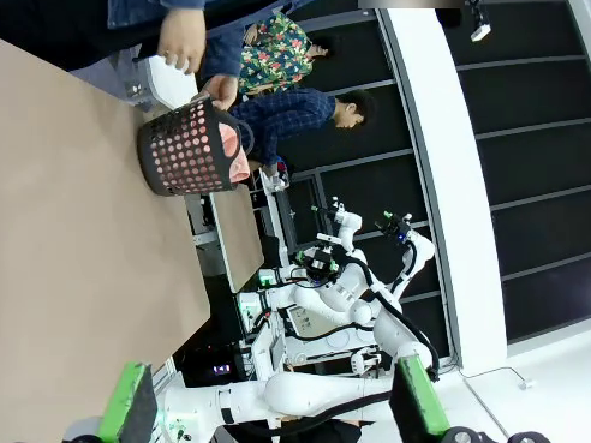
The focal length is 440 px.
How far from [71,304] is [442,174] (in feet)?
13.138

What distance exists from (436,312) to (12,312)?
4418 mm

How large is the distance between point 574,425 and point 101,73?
4252mm

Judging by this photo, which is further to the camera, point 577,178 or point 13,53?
point 577,178

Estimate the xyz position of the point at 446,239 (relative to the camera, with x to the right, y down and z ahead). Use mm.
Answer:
(1492, 165, 4144)

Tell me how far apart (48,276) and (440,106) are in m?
4.148

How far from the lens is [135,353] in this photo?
73.3cm

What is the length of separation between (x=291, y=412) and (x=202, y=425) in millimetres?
251

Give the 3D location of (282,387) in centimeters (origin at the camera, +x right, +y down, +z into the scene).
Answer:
(-2.8, 39.9, 100.0)

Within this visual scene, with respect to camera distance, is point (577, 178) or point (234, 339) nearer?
point (234, 339)

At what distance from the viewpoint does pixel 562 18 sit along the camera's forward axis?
3.877m

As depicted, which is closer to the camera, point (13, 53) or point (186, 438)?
point (13, 53)

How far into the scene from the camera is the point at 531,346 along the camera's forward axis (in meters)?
4.087

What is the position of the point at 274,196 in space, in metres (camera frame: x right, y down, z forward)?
(-0.213, -0.258, 4.435)

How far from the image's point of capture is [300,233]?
4684 mm

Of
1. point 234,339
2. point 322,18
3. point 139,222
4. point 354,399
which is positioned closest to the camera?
point 139,222

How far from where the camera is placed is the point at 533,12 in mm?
3905

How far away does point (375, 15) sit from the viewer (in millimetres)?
4286

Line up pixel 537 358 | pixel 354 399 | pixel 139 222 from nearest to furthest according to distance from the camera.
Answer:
pixel 139 222 < pixel 354 399 < pixel 537 358

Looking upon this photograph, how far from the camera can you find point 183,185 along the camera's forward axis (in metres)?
1.001

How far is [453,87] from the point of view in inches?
159.54

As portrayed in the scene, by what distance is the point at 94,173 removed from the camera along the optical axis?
28.83 inches

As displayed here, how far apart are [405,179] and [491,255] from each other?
1190 mm
